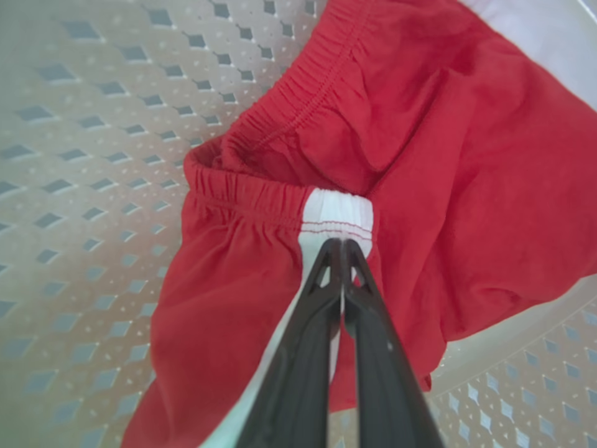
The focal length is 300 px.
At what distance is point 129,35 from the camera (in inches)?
3.53

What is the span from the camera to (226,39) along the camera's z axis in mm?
114

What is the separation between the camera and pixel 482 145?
130 millimetres

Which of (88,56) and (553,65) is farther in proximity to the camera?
(553,65)

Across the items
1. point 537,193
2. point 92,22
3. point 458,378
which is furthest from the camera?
point 458,378

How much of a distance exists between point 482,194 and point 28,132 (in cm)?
16.6

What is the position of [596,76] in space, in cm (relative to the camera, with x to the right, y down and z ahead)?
(15.2, -7.7, 13.2)

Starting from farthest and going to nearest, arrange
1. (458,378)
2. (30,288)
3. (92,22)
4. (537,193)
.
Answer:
(458,378) → (537,193) → (30,288) → (92,22)

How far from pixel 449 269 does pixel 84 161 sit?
155 millimetres

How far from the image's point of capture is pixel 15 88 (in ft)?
0.256

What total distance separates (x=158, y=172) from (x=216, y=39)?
62 millimetres

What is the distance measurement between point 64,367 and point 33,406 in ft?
0.046

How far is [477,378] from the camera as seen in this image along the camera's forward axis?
14.9 cm

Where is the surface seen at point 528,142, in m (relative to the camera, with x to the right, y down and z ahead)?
(0.106, -0.038, 0.126)

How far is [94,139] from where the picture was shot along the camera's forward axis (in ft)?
0.353

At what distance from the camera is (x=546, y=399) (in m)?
0.117

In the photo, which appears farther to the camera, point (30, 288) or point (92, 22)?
point (30, 288)

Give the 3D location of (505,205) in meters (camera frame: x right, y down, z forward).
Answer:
(0.099, -0.009, 0.131)

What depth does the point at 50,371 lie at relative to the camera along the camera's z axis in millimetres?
102

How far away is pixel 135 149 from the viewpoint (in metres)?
0.124

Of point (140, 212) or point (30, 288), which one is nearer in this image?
point (30, 288)

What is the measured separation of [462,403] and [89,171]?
0.201m

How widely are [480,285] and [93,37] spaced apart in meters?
0.168
